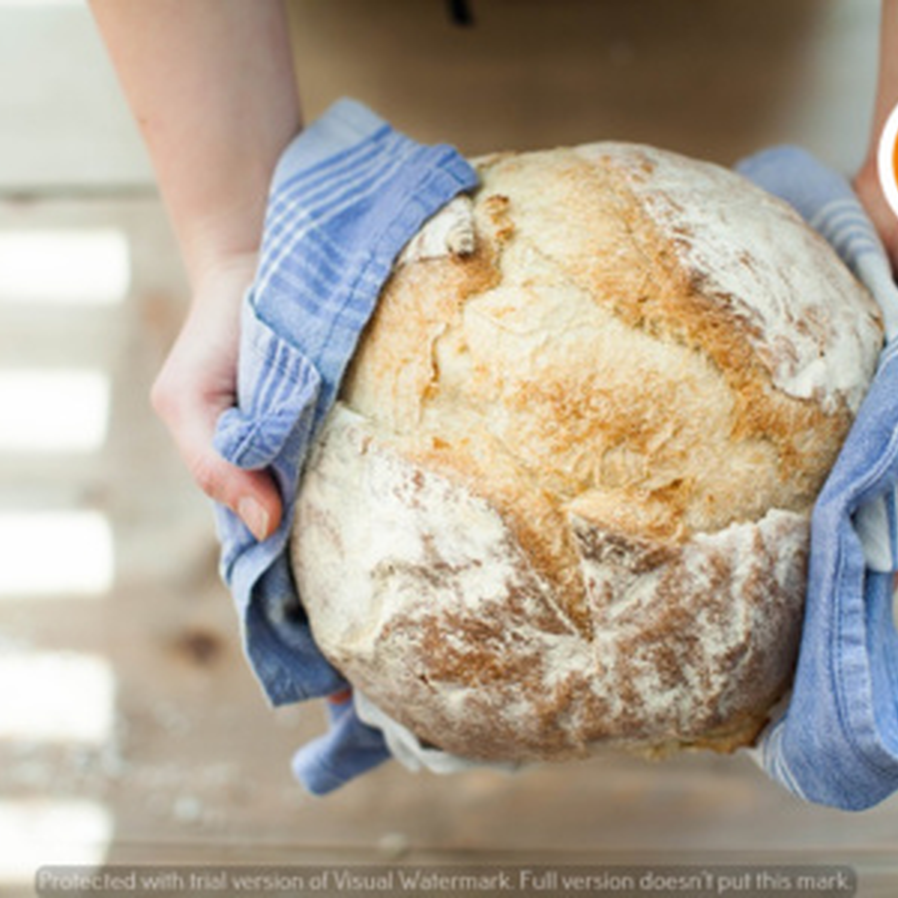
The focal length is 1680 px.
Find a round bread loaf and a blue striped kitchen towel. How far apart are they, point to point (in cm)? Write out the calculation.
Round bread loaf: at (585, 462), depth ≈ 60.9 cm
Blue striped kitchen towel: at (303, 375), depth ≈ 63.1 cm
Offset in the image plane ≈ 10.9 cm
Depth offset = 63.1 − 60.9 = 2.2 cm
Distance = √(offset in the image plane² + depth offset²) = √(10.9² + 2.2²) = 11.1 cm
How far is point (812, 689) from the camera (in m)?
0.63
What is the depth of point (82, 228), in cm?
92.5
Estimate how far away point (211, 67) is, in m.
0.71
